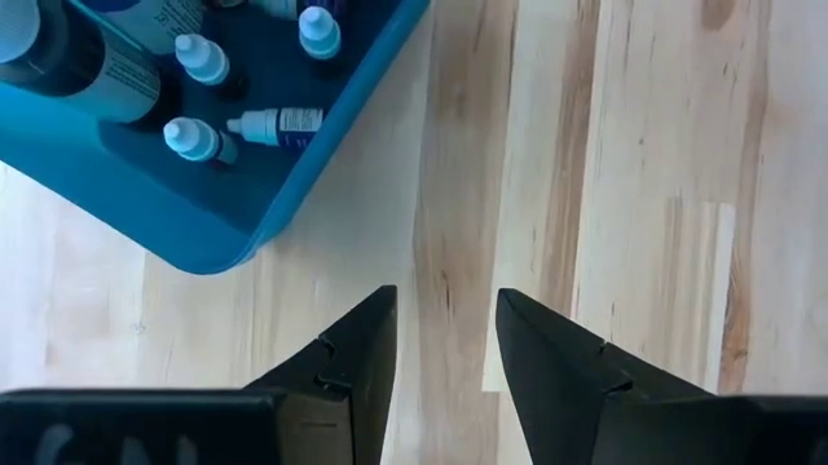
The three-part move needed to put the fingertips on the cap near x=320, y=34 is 5.1 cm left, 7.6 cm up and 9.7 cm forward.
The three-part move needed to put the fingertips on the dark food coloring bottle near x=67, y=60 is 12.8 cm left, 6.4 cm up and 5.5 cm forward.
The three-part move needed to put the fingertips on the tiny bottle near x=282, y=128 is 7.3 cm left, 3.6 cm up and 10.4 cm forward.
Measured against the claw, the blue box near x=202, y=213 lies left.
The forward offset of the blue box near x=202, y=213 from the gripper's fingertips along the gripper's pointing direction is 10.3 cm.
